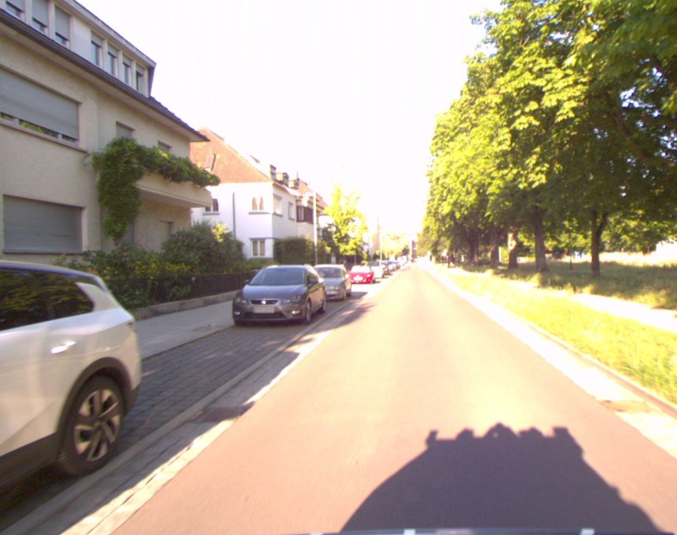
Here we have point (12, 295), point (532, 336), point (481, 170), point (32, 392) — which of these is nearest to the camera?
point (32, 392)

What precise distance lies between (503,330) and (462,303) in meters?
5.19

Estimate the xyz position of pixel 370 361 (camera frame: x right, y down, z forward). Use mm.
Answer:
(607, 1545, 8701)

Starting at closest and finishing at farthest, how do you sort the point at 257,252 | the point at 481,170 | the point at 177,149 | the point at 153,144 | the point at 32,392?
the point at 32,392, the point at 153,144, the point at 177,149, the point at 481,170, the point at 257,252

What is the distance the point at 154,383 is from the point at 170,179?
1319 centimetres

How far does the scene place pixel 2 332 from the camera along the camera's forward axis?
3.74 metres

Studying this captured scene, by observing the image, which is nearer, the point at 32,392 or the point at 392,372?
the point at 32,392

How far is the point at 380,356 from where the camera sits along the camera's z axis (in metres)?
8.90

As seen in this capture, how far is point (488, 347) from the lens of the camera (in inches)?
327

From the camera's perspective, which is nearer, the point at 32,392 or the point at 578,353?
the point at 32,392

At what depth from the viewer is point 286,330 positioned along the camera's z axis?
12.9m

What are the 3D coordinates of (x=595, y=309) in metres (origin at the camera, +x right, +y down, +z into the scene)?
(5.11, 0.83, 9.77)

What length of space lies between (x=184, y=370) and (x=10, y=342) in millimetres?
4912

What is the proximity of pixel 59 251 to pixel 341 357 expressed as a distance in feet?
34.4

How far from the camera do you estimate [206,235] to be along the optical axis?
63.2 ft

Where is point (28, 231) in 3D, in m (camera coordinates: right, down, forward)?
(-7.76, -0.92, 14.79)

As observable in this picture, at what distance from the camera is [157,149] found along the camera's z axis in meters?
18.9

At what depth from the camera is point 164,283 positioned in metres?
16.1

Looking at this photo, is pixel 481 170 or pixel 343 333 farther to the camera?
pixel 481 170

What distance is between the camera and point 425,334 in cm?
1116

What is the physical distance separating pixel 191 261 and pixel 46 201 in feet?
13.8

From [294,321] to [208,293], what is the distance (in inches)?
295

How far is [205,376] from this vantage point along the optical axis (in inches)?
320
